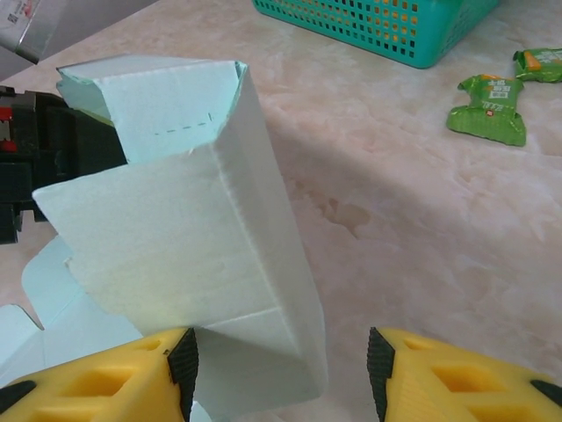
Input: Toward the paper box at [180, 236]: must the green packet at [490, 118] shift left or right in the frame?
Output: left
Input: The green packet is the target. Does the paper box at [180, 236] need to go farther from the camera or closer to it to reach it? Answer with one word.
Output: farther
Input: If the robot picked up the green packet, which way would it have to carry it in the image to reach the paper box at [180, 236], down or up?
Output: down
